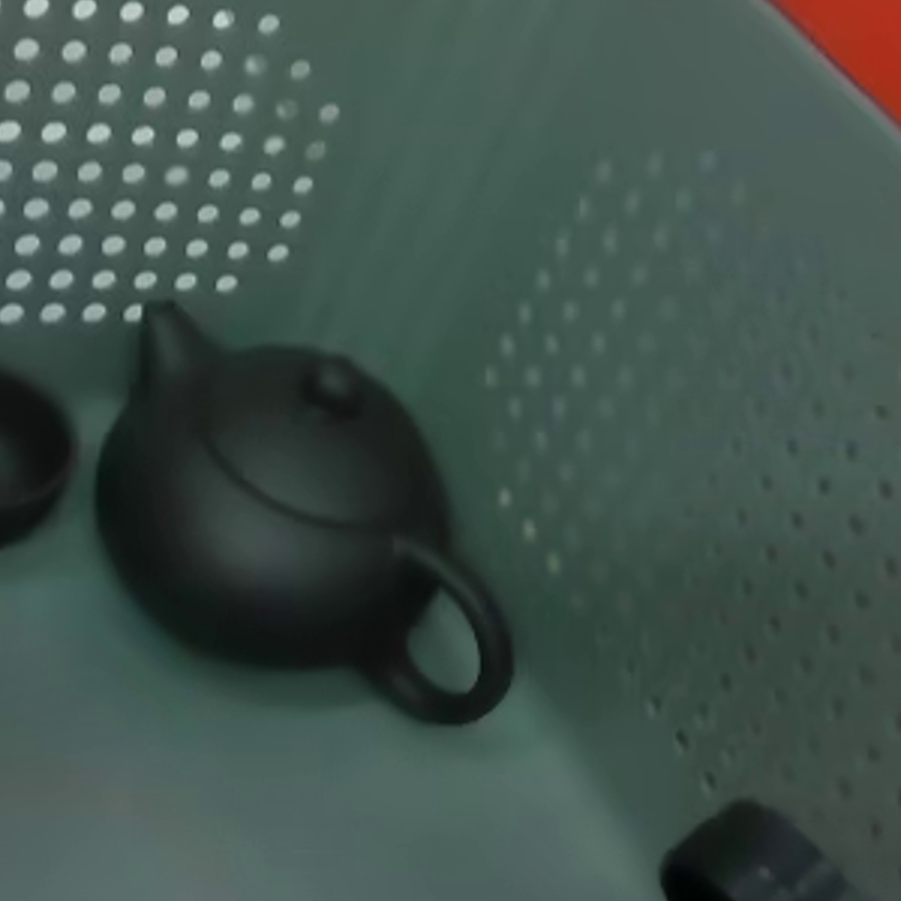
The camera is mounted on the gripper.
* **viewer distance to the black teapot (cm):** 39.0
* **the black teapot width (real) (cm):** 8.4
